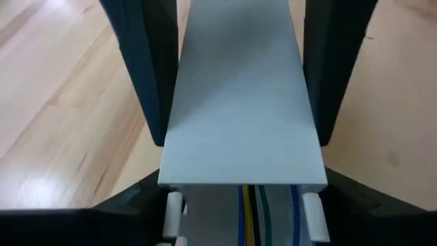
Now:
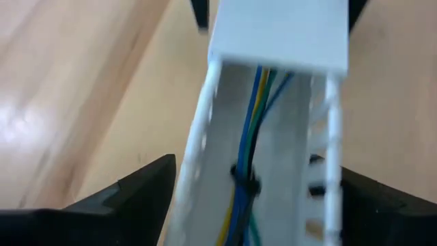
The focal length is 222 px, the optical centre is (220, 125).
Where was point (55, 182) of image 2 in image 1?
out of view
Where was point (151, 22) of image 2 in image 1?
[133, 152]
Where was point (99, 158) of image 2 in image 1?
out of view
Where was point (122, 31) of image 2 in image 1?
[102, 166]
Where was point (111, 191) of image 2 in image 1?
on the gripper
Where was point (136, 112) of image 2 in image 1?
out of view
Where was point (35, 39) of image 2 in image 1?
[15, 182]
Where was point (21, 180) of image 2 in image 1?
out of view
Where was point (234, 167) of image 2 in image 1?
out of view
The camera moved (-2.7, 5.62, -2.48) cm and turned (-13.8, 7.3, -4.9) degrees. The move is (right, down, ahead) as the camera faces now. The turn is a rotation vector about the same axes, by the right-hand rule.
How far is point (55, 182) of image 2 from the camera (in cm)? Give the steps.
Same point in image 1: out of view, so can't triangulate
Depth by eye ≈ 13.4 cm
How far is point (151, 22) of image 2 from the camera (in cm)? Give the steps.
Same point in image 1: (133, 152)
Lens distortion: small
Corrected for the turn = (133, 152) rotated by (13.8, -7.3, 4.9) degrees = (98, 89)
Parallax in y = 89 − 22 = 67 px
Pixels from centre = 89 − 125 = -36 px
Depth = (focal length × move down − pixels from centre × move ahead) / parallax = (222 × 5.62 − (-36) × (-2.48)) / 67 = (1247.64 − 89.28) / 67 = 1158.36 / 67 = 17.3 cm
